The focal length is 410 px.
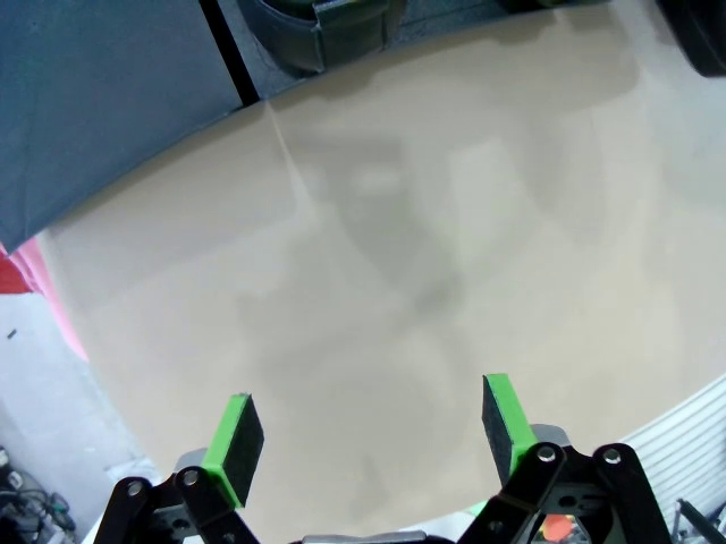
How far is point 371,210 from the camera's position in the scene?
0.906 feet

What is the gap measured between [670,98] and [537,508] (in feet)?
1.137

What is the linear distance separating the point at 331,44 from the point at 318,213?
153 millimetres

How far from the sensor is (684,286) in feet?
0.944

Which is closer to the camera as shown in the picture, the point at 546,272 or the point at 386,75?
the point at 386,75

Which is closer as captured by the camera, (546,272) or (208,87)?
(208,87)

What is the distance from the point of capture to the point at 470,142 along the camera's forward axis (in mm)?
265

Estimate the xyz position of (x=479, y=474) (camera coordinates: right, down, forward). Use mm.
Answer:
(103, 174, 329)

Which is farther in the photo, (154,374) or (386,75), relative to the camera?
(154,374)

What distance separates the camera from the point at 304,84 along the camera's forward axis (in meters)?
0.255

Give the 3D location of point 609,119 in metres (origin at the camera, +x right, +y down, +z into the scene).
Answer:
(0.187, -0.122, 0.257)

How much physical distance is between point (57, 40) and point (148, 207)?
5.66 inches

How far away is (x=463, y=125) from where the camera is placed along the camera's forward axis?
0.859ft

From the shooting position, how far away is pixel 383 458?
323 mm

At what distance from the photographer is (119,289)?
289mm

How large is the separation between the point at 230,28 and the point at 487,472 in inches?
15.11

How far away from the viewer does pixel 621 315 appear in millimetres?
294

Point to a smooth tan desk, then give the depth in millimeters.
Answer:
(431,226), 279 millimeters
